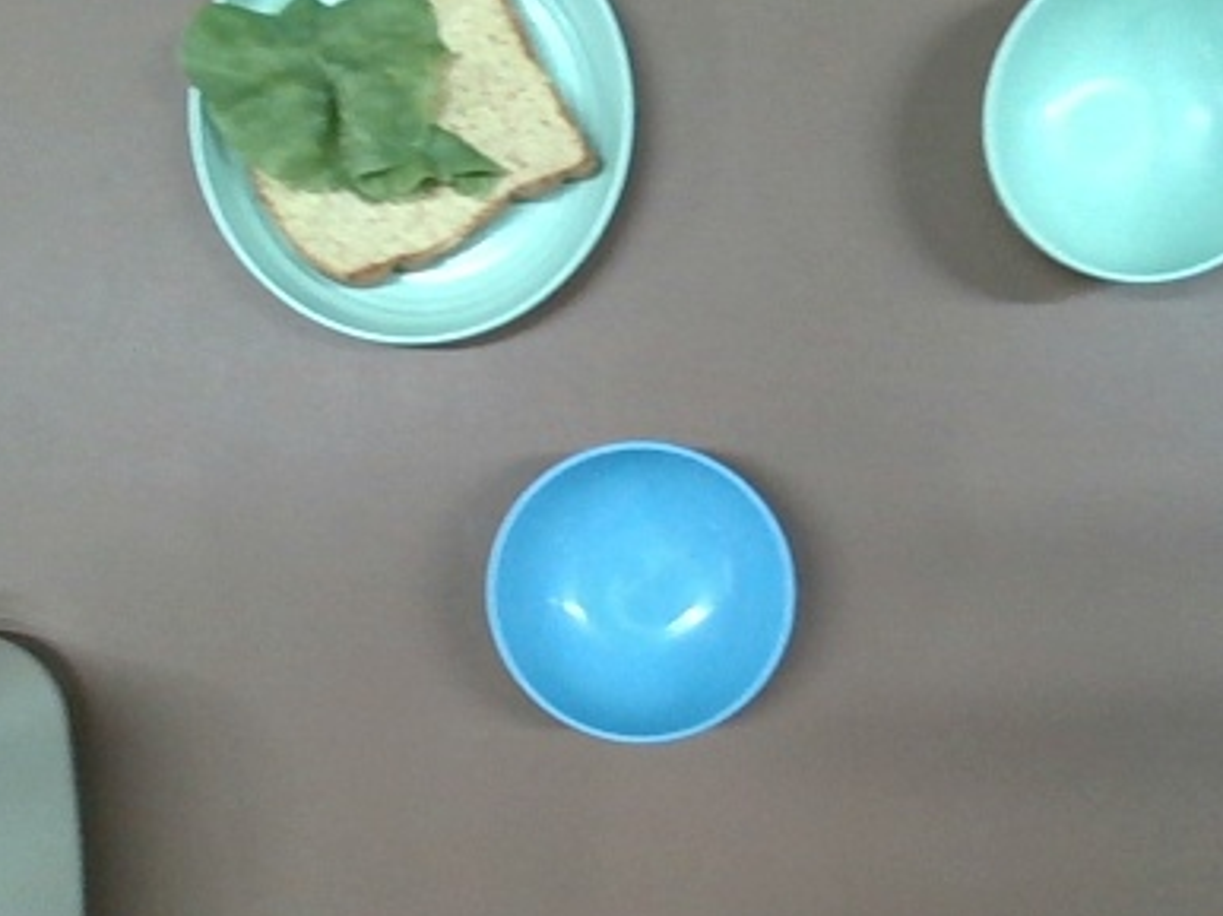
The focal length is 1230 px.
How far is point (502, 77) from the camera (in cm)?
54.0
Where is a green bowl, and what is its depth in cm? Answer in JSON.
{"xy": [1154, 96], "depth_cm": 53.9}
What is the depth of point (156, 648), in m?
0.621
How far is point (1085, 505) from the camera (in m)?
0.579
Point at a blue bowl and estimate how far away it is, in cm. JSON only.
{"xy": [641, 565], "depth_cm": 59.5}
